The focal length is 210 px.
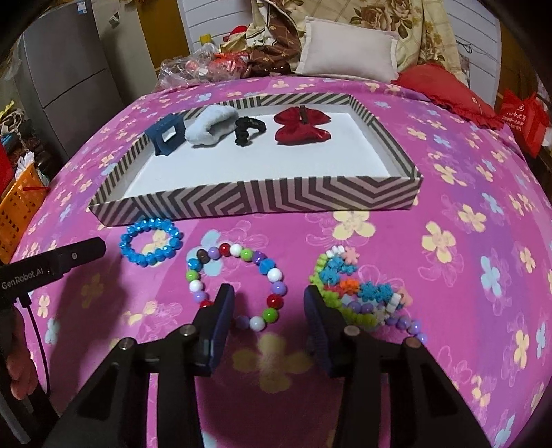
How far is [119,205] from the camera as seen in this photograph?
16.5 centimetres

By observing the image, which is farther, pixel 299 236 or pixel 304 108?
pixel 304 108

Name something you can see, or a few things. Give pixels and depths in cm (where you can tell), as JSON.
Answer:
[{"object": "multicolour bead bracelet", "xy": [274, 274]}, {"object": "red bow", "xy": [302, 126], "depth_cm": 23.0}, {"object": "blue bead bracelet", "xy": [150, 258]}, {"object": "striped shallow box", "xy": [242, 203], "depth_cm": 16.4}, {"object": "pale fluffy scrunchie", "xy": [210, 126], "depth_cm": 24.0}, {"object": "red cushion", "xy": [449, 93]}]

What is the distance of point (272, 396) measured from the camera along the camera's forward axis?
9.4 centimetres

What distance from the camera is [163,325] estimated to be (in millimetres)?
127

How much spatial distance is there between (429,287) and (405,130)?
0.875 ft

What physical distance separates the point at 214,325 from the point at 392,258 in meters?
0.128

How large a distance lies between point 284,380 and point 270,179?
0.421ft

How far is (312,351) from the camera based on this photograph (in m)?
0.108

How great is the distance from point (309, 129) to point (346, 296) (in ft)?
0.648

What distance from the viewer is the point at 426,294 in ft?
0.371

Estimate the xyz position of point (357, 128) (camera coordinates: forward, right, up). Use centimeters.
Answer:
(25.2, 13.0, 15.3)

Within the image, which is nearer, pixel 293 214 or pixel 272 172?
pixel 293 214

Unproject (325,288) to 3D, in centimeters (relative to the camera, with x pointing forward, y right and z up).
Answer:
(12.3, 3.6, -3.2)

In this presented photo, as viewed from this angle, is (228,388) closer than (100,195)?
Yes

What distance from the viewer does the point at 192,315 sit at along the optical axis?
130 millimetres

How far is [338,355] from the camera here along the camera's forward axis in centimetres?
6.6

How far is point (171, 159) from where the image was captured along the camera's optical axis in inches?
10.17
